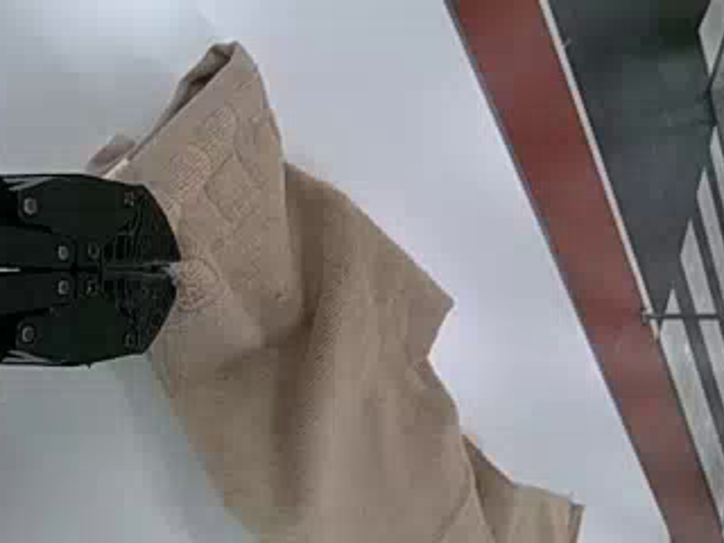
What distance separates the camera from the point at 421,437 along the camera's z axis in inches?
14.87

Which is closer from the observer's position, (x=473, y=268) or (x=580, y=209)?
(x=473, y=268)

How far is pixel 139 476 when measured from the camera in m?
0.25

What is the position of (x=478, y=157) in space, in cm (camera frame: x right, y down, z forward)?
(11.8, -11.7, 50.4)

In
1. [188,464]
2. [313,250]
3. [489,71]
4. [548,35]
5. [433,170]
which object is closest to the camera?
[188,464]

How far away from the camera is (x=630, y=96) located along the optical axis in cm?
353.5

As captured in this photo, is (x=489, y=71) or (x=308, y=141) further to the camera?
(x=489, y=71)

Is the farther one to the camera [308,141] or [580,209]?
[580,209]

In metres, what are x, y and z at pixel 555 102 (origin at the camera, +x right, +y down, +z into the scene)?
(1.026, -0.898, 2.635)

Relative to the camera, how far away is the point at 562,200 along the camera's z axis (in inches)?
102.47

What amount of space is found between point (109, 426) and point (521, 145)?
2354 mm

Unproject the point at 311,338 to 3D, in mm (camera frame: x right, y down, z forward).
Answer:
(-32, 42, 307)

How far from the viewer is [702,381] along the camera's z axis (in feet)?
13.63

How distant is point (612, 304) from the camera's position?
117.18 inches

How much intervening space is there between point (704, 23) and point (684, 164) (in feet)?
7.86

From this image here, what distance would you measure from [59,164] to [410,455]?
29.9 cm

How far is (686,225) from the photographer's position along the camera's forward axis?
14.044ft

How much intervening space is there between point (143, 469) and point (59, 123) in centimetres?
18.3

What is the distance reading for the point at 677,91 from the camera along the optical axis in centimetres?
449.8

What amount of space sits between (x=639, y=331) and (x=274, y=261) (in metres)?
3.52

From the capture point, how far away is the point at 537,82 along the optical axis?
8.179ft

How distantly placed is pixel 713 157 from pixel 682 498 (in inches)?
141.16

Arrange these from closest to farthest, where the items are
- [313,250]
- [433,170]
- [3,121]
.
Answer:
[3,121] < [313,250] < [433,170]
